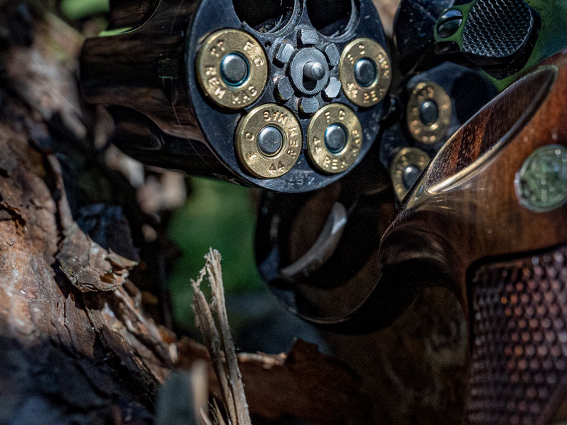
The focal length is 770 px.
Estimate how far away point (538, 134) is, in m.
0.09
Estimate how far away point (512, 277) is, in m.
0.09
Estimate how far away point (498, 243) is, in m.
0.09
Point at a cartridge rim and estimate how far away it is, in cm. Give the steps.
Pixel: (215, 67)
Endpoints: (221, 28), (241, 109)
Span in pixels = sqrt((241 - 221)**2 + (109 - 28)**2) = 83 px
Actual span ~ 1.1 cm
Depth = focal length * actual span / span in pixels = 770 * 1.1 / 83 = 10.2 cm
